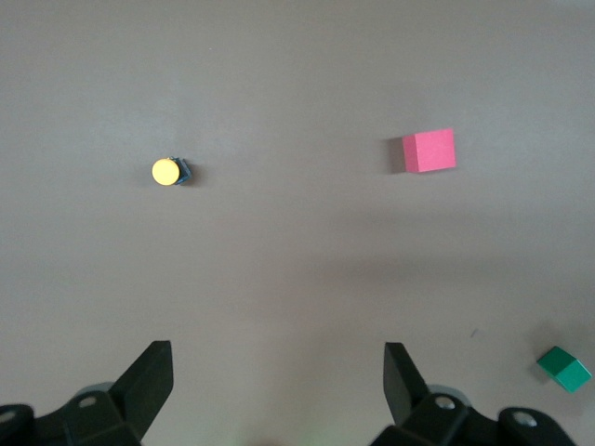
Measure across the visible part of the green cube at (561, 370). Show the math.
Physical size ~ 5.3 cm
Edge pixels: (553, 379), (574, 358)
Size in pixels = sqrt((574 - 553)**2 + (379 - 358)**2) = 30 px
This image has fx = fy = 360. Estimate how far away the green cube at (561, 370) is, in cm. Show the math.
Depth = focal length * physical size / size in pixels = 360 * 5.3 / 30 = 63.6 cm
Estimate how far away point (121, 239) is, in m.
0.618
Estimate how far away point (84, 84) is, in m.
0.574
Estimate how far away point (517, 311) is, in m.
0.668
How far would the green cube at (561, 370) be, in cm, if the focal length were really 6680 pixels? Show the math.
Depth = focal length * physical size / size in pixels = 6680 * 5.3 / 30 = 1180.1 cm
